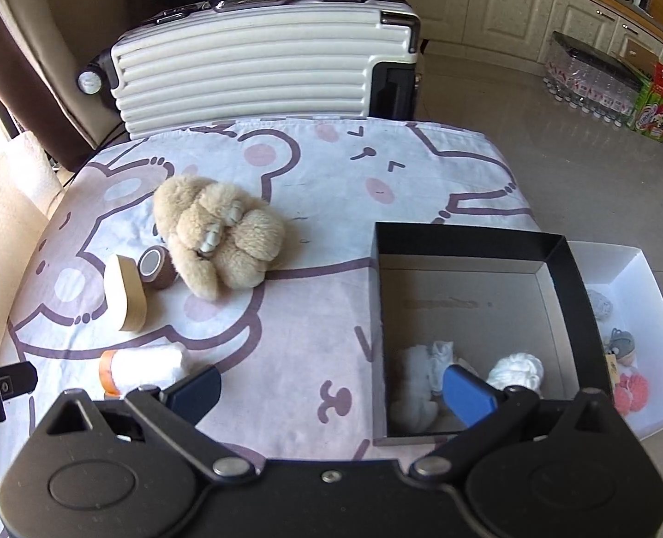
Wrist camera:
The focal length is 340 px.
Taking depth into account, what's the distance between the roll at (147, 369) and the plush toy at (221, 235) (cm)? approximately 13.8 centimeters
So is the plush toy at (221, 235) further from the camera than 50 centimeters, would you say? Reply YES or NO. NO
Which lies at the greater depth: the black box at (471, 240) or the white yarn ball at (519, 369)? the black box
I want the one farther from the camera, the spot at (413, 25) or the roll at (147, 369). the spot at (413, 25)
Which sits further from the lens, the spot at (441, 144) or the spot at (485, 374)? the spot at (441, 144)
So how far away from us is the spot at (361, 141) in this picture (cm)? approximately 46.0 centimeters
